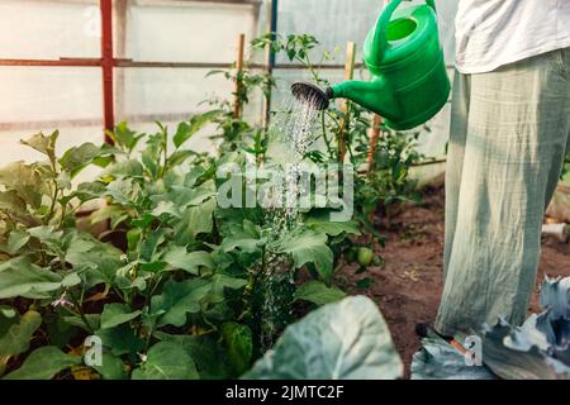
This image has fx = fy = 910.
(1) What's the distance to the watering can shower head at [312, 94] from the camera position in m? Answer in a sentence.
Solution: The watering can shower head at [312, 94] is at a depth of 2.56 meters.
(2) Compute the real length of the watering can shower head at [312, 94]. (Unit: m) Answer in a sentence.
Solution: The estimated length of the watering can shower head at [312, 94] is 0.11 meters.
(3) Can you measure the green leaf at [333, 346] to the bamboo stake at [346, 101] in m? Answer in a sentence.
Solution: Measured point to point, the green leaf at [333, 346] and the bamboo stake at [346, 101] are 1.35 meters apart.
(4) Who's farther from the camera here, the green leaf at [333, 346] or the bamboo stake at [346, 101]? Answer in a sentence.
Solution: In terms of distance to the camera, between the green leaf at [333, 346] and the bamboo stake at [346, 101] the larger belongs to the bamboo stake.
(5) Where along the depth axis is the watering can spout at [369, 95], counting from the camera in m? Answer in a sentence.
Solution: The watering can spout at [369, 95] lies at roughly 2.65 meters from the camera.
